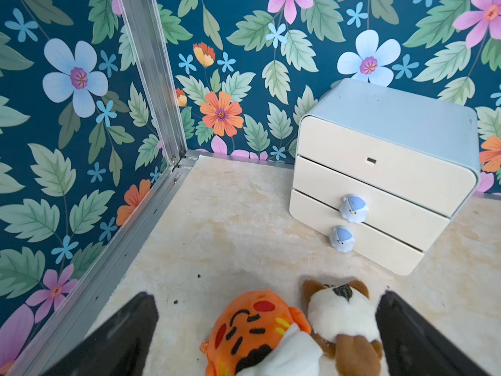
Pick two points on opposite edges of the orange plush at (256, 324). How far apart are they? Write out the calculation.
Physical span ≈ 8.4 cm
Endpoints: (206, 354), (288, 306)
Apparent span = √((288 − 206)² + (354 − 306)²) = 95 px
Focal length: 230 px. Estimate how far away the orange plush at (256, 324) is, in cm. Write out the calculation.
Depth = focal length × physical span / apparent span = 230 × 8.4 / 95 = 20.3 cm
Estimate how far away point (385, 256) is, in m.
0.298
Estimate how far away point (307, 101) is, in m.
0.411
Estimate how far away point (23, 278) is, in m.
0.271
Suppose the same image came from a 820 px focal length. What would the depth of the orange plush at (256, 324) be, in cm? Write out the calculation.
Depth = focal length × physical span / apparent span = 820 × 8.4 / 95 = 72.5 cm
